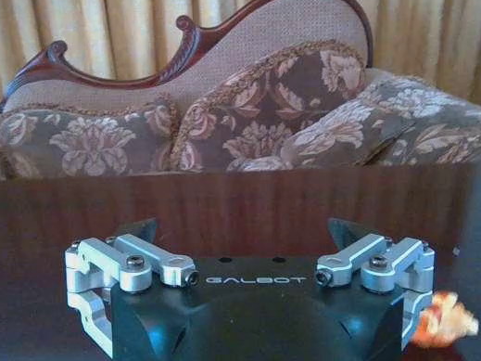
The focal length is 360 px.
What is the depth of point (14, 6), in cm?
200.5
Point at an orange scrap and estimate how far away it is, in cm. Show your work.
Position in the image: (442, 321)
Edges: (416, 345), (464, 306)
Size in the image = √((464 - 416)² + (345 - 306)²) = 62 px
Actual size ≈ 4.1 cm
Depth = focal length · actual size / size in the image = 360 · 4.1 / 62 = 23.8 cm
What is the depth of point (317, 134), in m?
1.149
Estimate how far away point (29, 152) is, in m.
1.372
